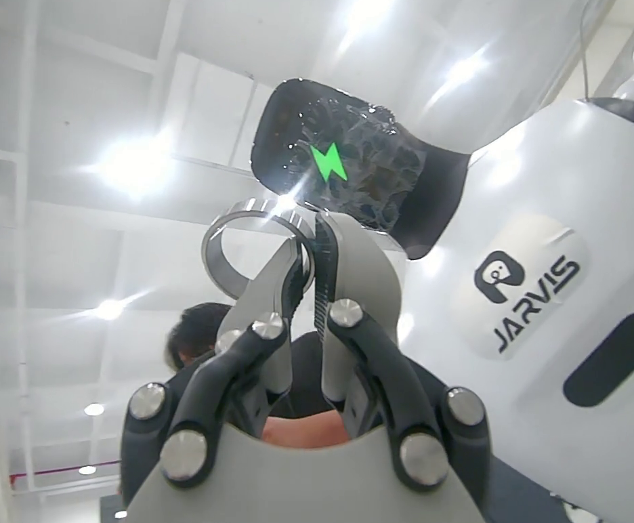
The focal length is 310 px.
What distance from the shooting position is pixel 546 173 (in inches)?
8.80

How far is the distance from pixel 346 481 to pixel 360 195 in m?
0.33

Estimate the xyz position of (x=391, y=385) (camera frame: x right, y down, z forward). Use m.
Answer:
(0.017, 0.027, 0.071)

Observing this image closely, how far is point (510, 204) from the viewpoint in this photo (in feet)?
0.79

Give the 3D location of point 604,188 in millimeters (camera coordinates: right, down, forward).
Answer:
(186, -48, 192)

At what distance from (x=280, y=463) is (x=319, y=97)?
0.38 meters

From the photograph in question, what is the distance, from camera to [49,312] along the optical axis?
322.3 centimetres

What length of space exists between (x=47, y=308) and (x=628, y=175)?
4278mm

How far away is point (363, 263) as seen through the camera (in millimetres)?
103

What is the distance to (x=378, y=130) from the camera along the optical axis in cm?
34.9

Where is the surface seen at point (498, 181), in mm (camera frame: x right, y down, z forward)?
(160, -72, 259)

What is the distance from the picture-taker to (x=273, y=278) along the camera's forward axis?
105 millimetres

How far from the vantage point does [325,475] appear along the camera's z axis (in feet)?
0.20

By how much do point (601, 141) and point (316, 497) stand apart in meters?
0.27

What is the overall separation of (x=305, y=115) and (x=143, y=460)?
36.8 cm

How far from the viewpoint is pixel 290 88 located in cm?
36.4

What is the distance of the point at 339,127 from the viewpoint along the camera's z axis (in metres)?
0.35
